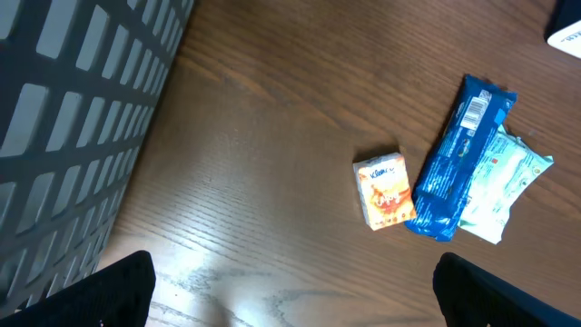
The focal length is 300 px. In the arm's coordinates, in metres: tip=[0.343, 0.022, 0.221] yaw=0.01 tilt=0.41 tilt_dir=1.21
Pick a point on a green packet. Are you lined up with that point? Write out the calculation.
Green packet: at (509, 167)
Where the gripper would land: (257, 179)
Offset right in the image ≈ 0.277 m
Offset up in the image ≈ 0.016 m
Image right, in the arm's axes = (cos(yaw), sin(yaw)) = (cos(0.01), sin(0.01)) = (1.000, 0.010)
Image up, in the arm's axes = (-sin(yaw), cos(yaw)) = (-0.010, 1.000)
Move = offset right × image right + offset up × image up = 0.277 × (1.000, 0.010) + 0.016 × (-0.010, 1.000) = (0.277, 0.019) m
Target = tip + move = (0.343, 0.022) + (0.277, 0.019) = (0.620, 0.041) m
Length of the move = √(0.277² + 0.019²) = 0.278 m
Lined up (within 0.02 m)? 0.278 ≥ 0.02, so no
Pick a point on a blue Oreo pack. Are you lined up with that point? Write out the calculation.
Blue Oreo pack: at (442, 185)
Where the gripper would land: (257, 179)
Offset right in the image ≈ 0.205 m
Offset up in the image ≈ -0.005 m
Image right, in the arm's axes = (cos(yaw), sin(yaw)) = (cos(0.01), sin(0.01)) = (1.000, 0.010)
Image up, in the arm's axes = (-sin(yaw), cos(yaw)) = (-0.010, 1.000)
Move = offset right × image right + offset up × image up = 0.205 × (1.000, 0.010) + (-0.005) × (-0.010, 1.000) = (0.205, -0.003) m
Target = tip + move = (0.343, 0.022) + (0.205, -0.003) = (0.548, 0.019) m
Length of the move = √(0.205² + (-0.003)²) = 0.205 m
Lined up (within 0.02 m)? 0.205 ≥ 0.02, so no
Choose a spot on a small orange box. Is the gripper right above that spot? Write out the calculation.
Small orange box: at (379, 172)
Where the gripper would land: (257, 179)
Offset right in the image ≈ 0.127 m
Offset up in the image ≈ 0.011 m
Image right, in the arm's axes = (cos(yaw), sin(yaw)) = (cos(0.01), sin(0.01)) = (1.000, 0.010)
Image up, in the arm's axes = (-sin(yaw), cos(yaw)) = (-0.010, 1.000)
Move = offset right × image right + offset up × image up = 0.127 × (1.000, 0.010) + 0.011 × (-0.010, 1.000) = (0.127, 0.012) m
Target = tip + move = (0.343, 0.022) + (0.127, 0.012) = (0.470, 0.034) m
Length of the move = √(0.127² + 0.012²) = 0.128 m
Lined up (within 0.02 m)? 0.128 ≥ 0.02, so no
